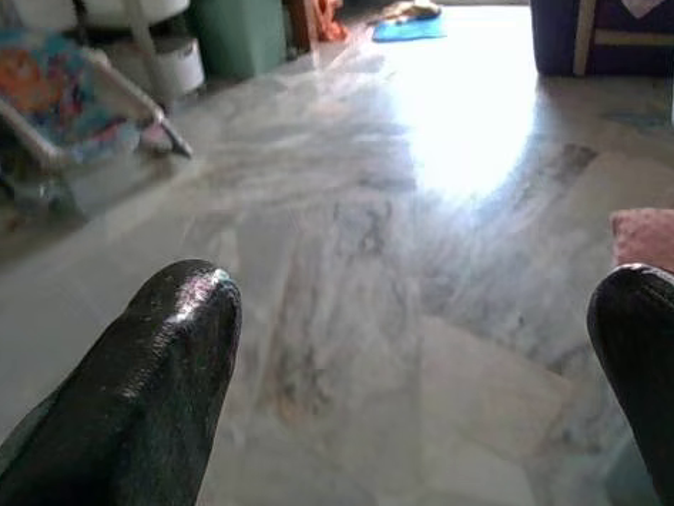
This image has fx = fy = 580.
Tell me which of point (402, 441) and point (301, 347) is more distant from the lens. Point (301, 347)
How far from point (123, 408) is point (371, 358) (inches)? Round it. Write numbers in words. Forty-four inches
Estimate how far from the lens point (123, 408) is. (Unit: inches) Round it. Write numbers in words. Three inches
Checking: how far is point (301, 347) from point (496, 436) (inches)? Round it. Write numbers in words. Seventeen inches
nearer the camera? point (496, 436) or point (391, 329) Point (496, 436)
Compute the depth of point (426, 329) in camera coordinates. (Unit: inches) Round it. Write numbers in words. Forty-seven inches
